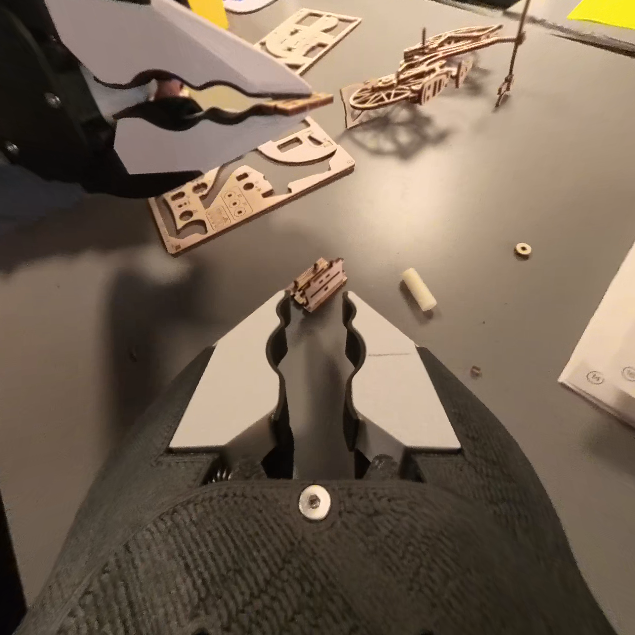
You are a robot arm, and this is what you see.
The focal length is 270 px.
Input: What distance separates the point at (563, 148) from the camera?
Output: 0.208 m.
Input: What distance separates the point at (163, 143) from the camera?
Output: 0.133 m.
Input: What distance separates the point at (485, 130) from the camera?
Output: 0.226 m.
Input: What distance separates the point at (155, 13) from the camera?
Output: 0.100 m.
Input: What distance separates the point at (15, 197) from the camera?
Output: 0.250 m.
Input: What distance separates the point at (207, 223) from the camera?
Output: 0.210 m.
